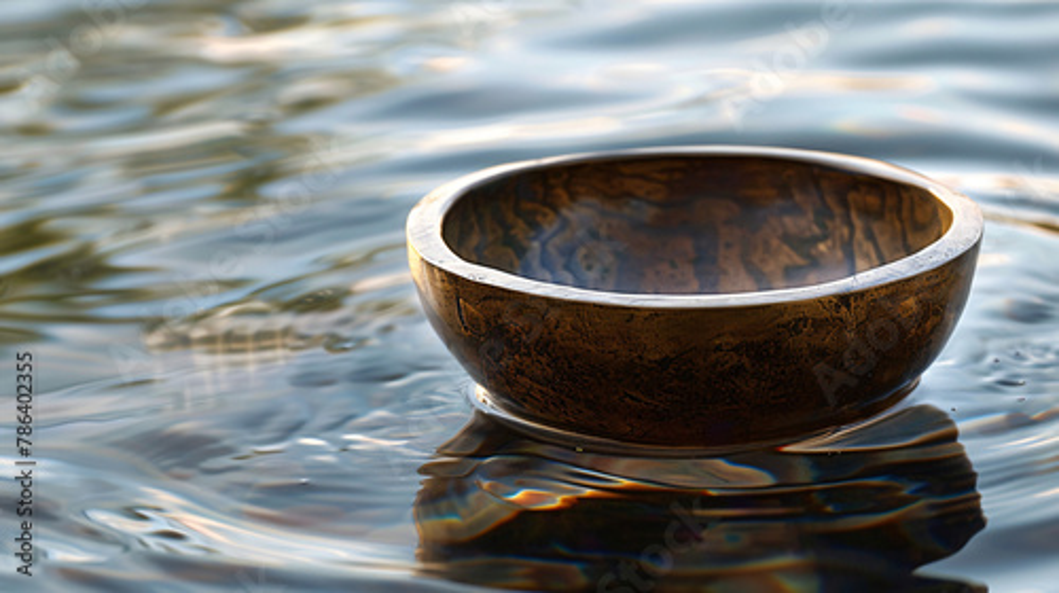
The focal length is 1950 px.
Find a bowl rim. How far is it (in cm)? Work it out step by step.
Position in the image: (865, 280)
Opposite edges: (407, 234), (979, 229)
Size in pixels = √((979 - 407)² + (234 - 229)²) = 572 px
Real size ≈ 16.2 cm
Depth = focal length · real size / size in pixels = 1950 · 16.2 / 572 = 55.2 cm
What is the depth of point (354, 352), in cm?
63.7
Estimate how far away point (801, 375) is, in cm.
51.5
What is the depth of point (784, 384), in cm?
51.5
